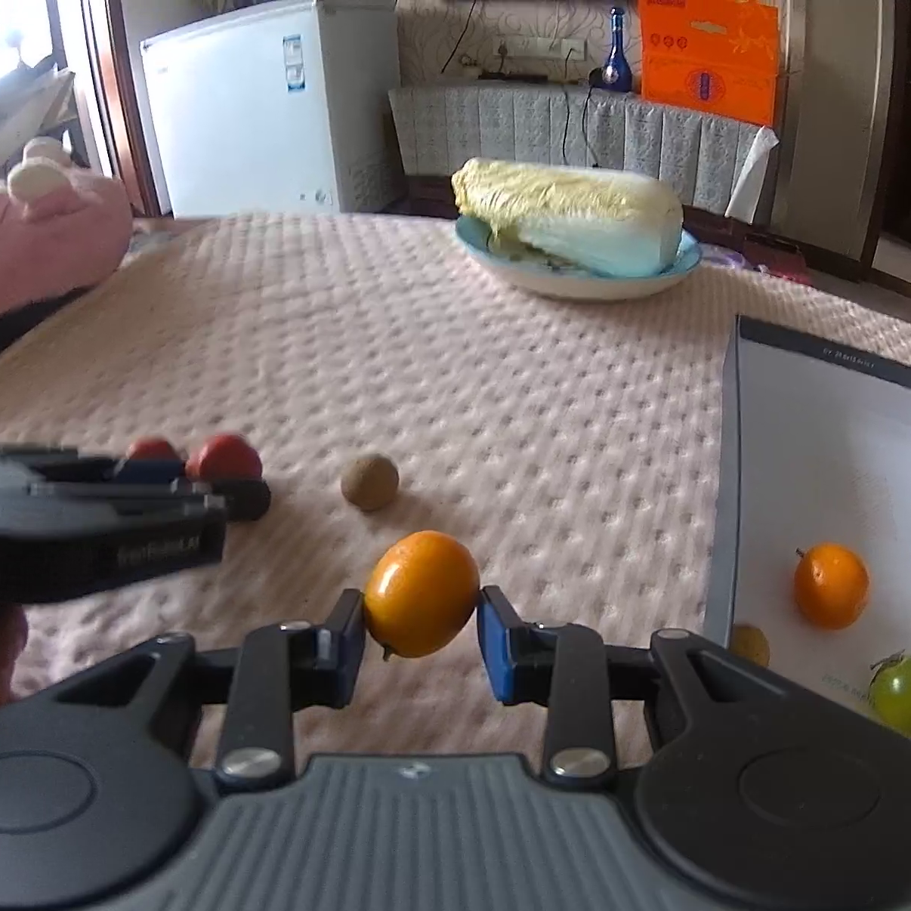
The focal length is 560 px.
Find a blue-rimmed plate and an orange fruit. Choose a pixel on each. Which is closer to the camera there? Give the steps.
Blue-rimmed plate: at (561, 281), depth ≈ 36.8 cm
Orange fruit: at (423, 591), depth ≈ 13.1 cm
Depths: 13.1 < 36.8
Closer to the camera: orange fruit
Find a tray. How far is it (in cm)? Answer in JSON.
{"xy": [863, 452], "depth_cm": 24.6}
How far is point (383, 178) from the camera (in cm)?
187.3
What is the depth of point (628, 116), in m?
1.327
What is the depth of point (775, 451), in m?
0.252
